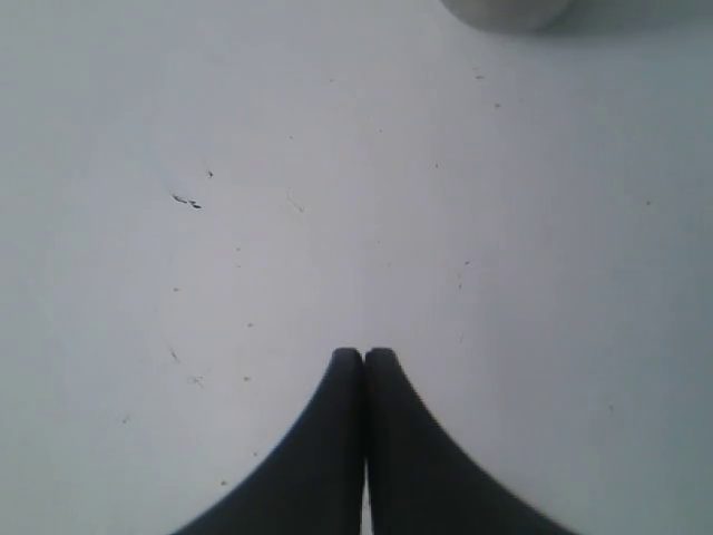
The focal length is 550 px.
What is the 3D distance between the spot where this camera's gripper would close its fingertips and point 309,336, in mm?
123

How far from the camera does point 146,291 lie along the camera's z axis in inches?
9.79

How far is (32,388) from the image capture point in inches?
9.74

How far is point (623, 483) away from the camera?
22.1 cm

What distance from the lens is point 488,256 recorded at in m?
0.237

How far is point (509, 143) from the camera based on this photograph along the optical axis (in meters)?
0.243

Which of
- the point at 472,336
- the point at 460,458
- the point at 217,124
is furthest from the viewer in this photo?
the point at 217,124

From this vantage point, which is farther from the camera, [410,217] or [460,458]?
[410,217]

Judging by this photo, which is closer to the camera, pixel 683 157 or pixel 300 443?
pixel 300 443

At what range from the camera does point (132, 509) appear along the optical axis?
0.777 feet

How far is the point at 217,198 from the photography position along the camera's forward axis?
251mm

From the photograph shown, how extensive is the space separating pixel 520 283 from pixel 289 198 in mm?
108

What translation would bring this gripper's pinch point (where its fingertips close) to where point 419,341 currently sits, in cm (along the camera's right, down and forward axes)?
(2.6, 1.1, 11.6)

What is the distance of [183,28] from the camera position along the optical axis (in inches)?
10.37

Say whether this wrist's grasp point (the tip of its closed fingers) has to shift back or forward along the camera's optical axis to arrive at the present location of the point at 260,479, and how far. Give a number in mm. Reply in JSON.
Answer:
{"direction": "back", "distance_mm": 49}

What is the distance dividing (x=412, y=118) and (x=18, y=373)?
211 millimetres

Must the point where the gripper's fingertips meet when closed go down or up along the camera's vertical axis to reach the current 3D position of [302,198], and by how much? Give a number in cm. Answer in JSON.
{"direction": "up", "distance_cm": 5.2}

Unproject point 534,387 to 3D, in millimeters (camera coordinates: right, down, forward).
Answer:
(74, 60, 229)

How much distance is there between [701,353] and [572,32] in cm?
14.7

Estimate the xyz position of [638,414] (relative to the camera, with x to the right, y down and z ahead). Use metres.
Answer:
(0.115, 0.069, 0.224)

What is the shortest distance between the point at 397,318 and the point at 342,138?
8.5 cm

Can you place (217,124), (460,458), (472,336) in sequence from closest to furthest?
(460,458) < (472,336) < (217,124)

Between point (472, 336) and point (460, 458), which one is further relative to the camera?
point (472, 336)

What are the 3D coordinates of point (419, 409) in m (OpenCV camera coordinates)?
(0.011, 0.027, 0.090)

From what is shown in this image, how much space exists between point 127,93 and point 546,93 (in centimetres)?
19.3

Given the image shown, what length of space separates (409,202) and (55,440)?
188mm

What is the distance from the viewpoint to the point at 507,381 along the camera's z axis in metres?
0.230
